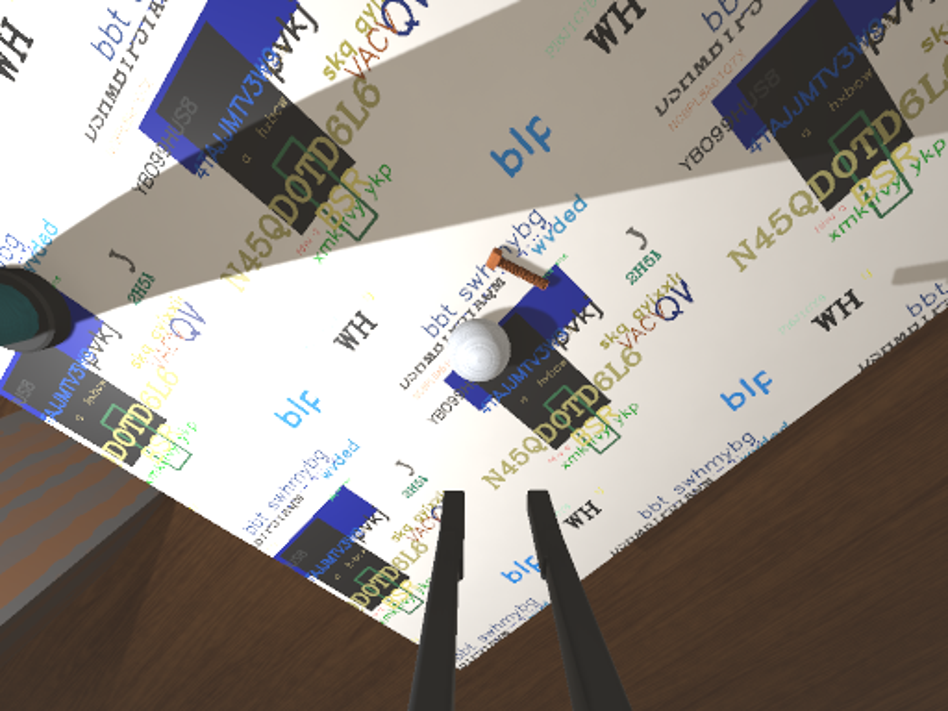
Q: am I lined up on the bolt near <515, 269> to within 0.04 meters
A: No.
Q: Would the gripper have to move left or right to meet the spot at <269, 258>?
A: Left.
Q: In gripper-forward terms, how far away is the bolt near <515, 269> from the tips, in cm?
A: 25.4 centimeters.
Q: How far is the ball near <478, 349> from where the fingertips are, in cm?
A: 20.5 centimeters.
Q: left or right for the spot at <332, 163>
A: Left.
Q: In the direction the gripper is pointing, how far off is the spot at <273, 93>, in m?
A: 0.262 meters.
